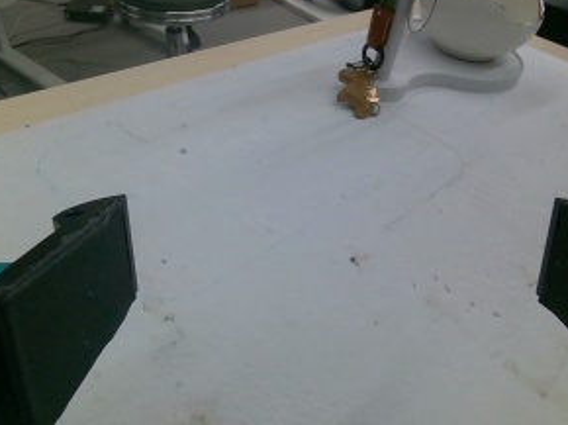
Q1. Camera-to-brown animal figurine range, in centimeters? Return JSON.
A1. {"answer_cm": 40.4}

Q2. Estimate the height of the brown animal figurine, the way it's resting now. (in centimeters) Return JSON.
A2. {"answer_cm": 2.2}

